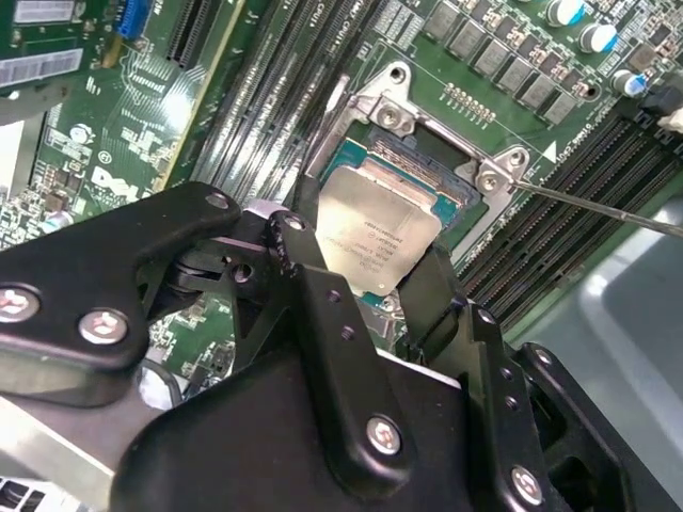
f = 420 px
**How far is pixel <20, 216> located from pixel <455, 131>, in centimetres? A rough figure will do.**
19 cm

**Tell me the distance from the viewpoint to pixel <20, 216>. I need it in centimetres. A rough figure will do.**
19 cm

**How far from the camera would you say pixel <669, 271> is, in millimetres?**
158 mm

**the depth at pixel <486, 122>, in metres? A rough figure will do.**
0.16 m

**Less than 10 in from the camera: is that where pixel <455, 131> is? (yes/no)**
Yes

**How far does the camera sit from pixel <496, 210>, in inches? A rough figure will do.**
7 in

